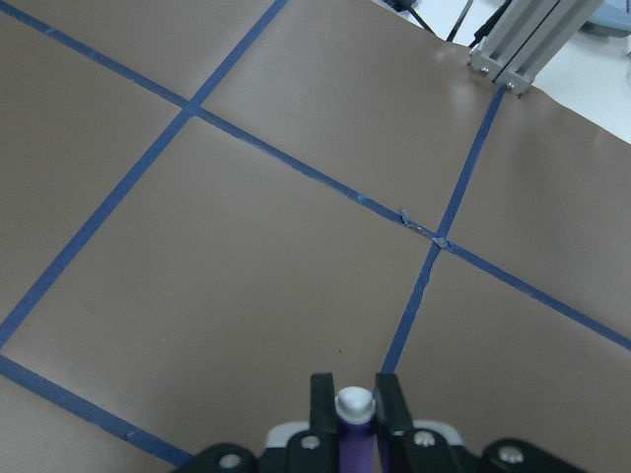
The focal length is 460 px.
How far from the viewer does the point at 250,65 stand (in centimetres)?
43.2

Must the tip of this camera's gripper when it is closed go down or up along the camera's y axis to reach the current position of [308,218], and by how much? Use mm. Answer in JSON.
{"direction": "up", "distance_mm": 74}

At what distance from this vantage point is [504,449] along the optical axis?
107 millimetres

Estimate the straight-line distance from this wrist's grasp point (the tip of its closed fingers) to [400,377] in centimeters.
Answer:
19.7

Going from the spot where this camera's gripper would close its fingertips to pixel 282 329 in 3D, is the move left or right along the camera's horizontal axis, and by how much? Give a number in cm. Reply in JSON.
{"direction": "left", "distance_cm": 3.9}

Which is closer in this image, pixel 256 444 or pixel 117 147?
pixel 256 444

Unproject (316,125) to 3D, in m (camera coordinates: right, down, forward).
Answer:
(-0.001, -0.104, 0.421)

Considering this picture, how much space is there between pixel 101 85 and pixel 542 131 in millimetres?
435

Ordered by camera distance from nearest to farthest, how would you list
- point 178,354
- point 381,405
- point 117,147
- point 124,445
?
point 381,405 < point 124,445 < point 178,354 < point 117,147

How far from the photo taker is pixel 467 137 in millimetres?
458

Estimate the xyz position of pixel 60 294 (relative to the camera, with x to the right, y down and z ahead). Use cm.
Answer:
(-17.7, 3.8, 31.4)

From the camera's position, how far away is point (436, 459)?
0.341 feet

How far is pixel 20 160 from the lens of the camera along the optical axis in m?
0.345

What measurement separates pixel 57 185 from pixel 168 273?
10.8 centimetres

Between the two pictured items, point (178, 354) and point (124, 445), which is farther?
point (178, 354)

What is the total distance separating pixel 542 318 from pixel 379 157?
202mm

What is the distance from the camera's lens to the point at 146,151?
372 millimetres

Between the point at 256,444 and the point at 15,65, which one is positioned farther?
the point at 15,65

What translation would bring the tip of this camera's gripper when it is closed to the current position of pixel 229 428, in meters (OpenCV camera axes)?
(-0.072, 0.069, 0.144)

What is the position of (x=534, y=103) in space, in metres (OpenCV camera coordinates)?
(0.237, -0.147, 0.499)

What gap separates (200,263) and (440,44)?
359mm

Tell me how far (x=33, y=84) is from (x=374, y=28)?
0.332 metres

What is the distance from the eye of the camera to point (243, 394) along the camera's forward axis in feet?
1.033

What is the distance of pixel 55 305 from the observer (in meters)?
0.310

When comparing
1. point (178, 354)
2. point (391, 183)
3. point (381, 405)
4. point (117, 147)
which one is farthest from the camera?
point (391, 183)

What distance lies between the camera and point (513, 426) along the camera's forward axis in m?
0.349

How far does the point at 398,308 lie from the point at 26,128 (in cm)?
32.6
